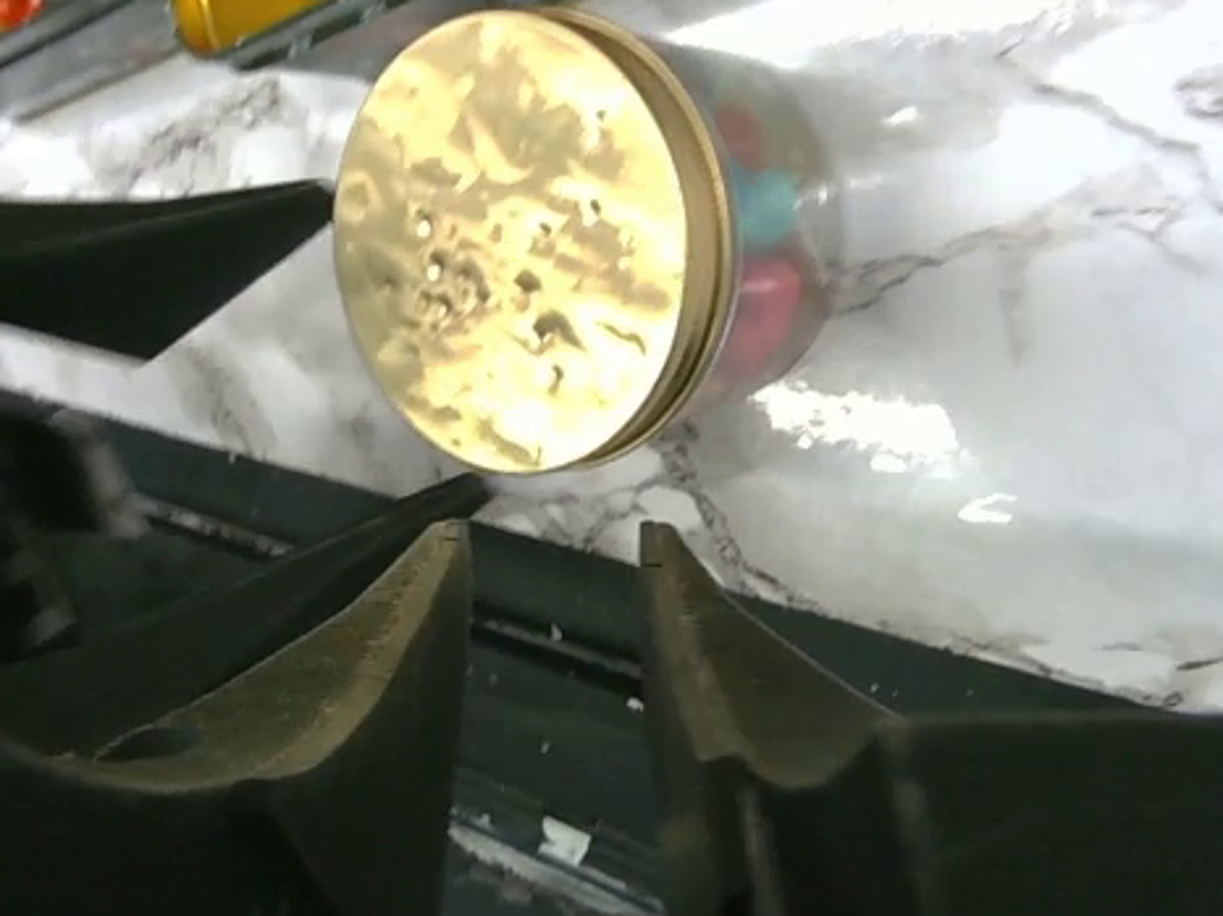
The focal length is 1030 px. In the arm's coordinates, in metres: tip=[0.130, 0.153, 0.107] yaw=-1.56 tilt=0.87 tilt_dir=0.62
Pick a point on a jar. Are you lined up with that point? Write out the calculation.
Jar: pixel (578, 206)
Where the gripper would land, going straight down: (816, 432)
Error right in the picture ≈ -0.015 m
Error up in the picture ≈ 0.049 m
Picture right, in the arm's axes = (cos(yaw), sin(yaw)) = (cos(-1.56), sin(-1.56)) = (0.011, -1.000)
Picture up, in the arm's axes = (-sin(yaw), cos(yaw)) = (1.000, 0.011)
Move = error right × picture right + error up × picture up = -0.015 × (0.011, -1.000) + 0.049 × (1.000, 0.011) = (0.049, 0.016) m
Goal = tip + move = (0.130, 0.153) + (0.049, 0.016) = (0.179, 0.169) m
Length of the move = √(0.049² + 0.016²) = 0.052 m
Lined up (within 0.02 m)? 0.052 ≥ 0.02, so no
